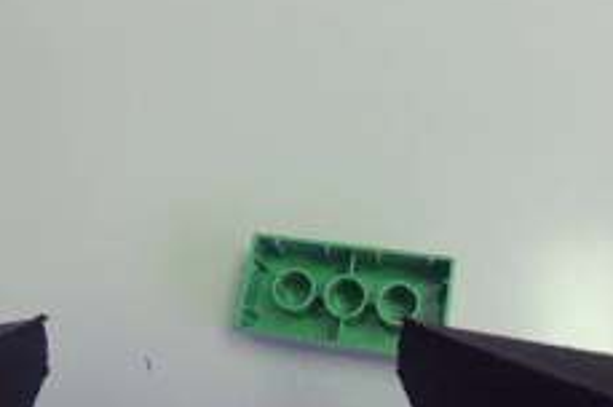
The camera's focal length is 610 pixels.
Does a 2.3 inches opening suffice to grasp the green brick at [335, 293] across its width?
yes

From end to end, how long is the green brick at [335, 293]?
2.5 inches

